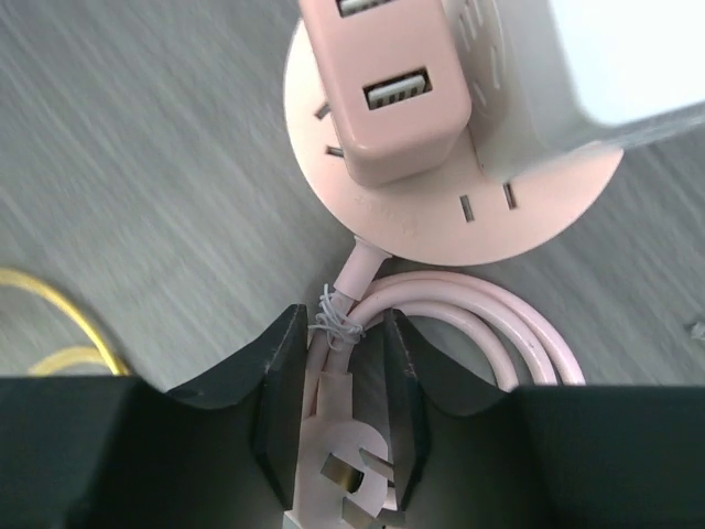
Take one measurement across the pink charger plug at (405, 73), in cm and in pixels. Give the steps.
Real size ≈ 2.5 cm
Endpoints: (327, 96), (458, 58)
Size in the image = √((458 − 327)² + (96 − 58)²) = 136 px
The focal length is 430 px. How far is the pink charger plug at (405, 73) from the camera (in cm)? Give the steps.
Depth = focal length × real size ÷ size in the image = 430 × 2.5 ÷ 136 = 7.9 cm
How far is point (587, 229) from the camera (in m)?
0.148
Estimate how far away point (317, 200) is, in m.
0.155
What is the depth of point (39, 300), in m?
0.166
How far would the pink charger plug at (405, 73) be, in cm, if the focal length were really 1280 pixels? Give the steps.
Depth = focal length × real size ÷ size in the image = 1280 × 2.5 ÷ 136 = 23.5 cm
